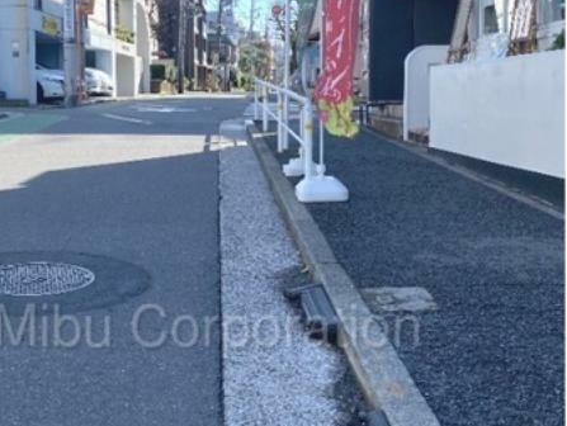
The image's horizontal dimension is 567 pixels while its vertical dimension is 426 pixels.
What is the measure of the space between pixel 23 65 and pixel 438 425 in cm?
2422

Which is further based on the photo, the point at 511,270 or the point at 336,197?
the point at 336,197

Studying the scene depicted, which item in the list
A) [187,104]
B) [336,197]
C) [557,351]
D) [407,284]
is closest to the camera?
[557,351]

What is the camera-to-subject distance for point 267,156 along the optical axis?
11.2 meters

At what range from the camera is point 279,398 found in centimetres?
350

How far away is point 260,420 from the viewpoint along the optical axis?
3304 millimetres

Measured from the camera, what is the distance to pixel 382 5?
17.5 m

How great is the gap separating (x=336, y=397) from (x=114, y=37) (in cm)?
3801

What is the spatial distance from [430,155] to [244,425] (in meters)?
8.55

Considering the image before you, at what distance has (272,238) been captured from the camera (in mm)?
6566

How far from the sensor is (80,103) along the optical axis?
25913mm

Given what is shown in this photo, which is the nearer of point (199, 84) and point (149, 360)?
point (149, 360)

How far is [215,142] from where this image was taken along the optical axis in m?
14.0

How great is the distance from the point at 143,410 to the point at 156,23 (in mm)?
61102

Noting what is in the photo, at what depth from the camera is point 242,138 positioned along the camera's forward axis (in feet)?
48.6

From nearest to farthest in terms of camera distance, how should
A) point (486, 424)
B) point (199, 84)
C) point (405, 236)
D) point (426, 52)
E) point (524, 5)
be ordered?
point (486, 424) → point (405, 236) → point (524, 5) → point (426, 52) → point (199, 84)

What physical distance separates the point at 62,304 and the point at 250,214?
10.2 feet

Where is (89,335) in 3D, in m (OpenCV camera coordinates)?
(-1.01, 0.64, 4.14)

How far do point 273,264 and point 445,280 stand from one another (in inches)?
51.2

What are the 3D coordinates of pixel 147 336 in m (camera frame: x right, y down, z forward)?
(-0.71, 0.65, 4.18)

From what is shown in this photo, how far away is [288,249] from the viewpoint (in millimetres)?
6227

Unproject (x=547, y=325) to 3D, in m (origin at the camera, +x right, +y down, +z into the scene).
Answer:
(1.31, 0.56, 4.18)

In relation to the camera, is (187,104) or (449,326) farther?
(187,104)
